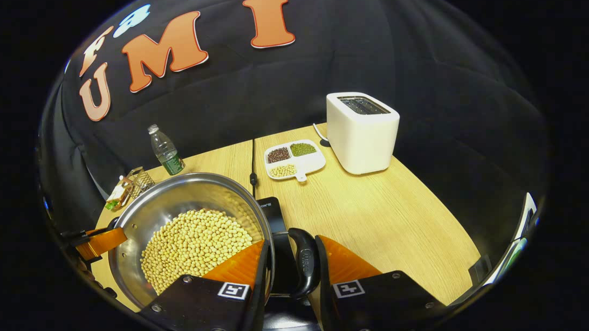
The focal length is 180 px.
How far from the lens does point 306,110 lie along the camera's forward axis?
0.69 m

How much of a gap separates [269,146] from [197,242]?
0.43 meters

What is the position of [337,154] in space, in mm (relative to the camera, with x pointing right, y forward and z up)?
(109, 426, 30)

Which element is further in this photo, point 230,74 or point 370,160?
point 230,74

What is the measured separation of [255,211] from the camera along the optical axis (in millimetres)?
160

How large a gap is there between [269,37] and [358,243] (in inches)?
28.70

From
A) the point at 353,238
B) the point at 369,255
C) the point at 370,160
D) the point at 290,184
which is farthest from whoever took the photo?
the point at 290,184

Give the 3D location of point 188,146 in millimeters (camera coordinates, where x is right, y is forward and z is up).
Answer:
(-468, 661, 93)

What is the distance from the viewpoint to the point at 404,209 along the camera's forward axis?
0.29 meters

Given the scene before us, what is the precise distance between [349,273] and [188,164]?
2.213ft

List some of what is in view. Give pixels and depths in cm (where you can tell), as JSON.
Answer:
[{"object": "white toaster", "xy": [361, 130], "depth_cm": 30.0}, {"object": "black cable", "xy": [254, 163]}, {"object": "pot", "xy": [179, 195], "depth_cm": 22.1}, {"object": "cooktop", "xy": [268, 213]}]

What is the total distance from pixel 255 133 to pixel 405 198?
0.61 metres

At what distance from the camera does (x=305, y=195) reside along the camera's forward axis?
14.53 inches

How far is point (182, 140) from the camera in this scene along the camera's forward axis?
635 millimetres

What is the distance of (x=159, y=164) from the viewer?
648 millimetres

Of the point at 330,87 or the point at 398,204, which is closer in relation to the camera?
the point at 398,204

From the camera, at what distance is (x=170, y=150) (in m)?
0.39

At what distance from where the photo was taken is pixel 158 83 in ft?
1.44
